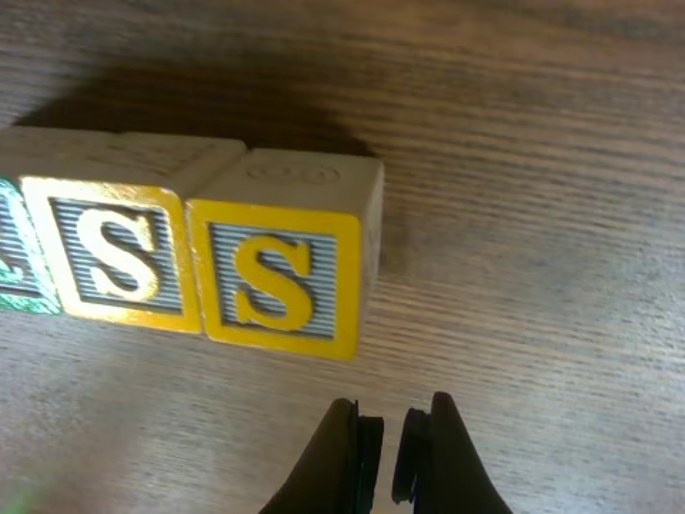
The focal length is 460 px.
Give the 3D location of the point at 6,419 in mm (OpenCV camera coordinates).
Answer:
(-124, 60, 175)

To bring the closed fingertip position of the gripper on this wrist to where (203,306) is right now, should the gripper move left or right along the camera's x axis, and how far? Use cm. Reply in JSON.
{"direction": "left", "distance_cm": 3.0}

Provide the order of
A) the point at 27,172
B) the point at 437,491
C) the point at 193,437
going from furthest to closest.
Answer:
the point at 193,437 > the point at 27,172 > the point at 437,491

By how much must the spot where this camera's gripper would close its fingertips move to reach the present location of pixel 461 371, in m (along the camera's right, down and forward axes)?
(0.028, -0.004, 0.028)

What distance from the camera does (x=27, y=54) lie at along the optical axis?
0.104 meters

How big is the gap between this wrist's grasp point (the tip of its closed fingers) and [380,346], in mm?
32

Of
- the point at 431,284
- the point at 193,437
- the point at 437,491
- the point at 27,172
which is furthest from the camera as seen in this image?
the point at 193,437

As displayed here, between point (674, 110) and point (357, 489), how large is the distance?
90 millimetres

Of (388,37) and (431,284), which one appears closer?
(388,37)

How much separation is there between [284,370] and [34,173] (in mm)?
80

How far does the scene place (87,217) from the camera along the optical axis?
8.4 cm

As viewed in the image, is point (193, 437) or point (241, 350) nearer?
point (241, 350)

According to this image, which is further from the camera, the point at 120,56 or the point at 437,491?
the point at 120,56

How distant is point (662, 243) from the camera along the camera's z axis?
0.096 meters

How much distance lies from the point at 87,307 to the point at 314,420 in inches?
3.00

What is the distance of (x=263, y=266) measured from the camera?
0.081 m

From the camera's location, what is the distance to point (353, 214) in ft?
0.242

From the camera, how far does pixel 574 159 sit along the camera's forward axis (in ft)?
0.299

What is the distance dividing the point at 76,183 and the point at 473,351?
9.6cm

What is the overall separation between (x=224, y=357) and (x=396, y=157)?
7.9 cm

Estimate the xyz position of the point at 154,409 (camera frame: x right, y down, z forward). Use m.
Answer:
(-0.062, 0.050, 0.156)

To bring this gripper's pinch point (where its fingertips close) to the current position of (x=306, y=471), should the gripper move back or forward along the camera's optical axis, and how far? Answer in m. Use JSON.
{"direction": "back", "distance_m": 0.030}

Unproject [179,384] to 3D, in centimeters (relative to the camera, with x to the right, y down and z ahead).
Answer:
(-5.1, 4.0, 14.7)

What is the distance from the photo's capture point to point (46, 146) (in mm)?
97

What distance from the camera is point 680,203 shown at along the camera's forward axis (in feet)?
0.299

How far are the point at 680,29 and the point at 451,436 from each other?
0.263 feet

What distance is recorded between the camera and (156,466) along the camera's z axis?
0.562ft
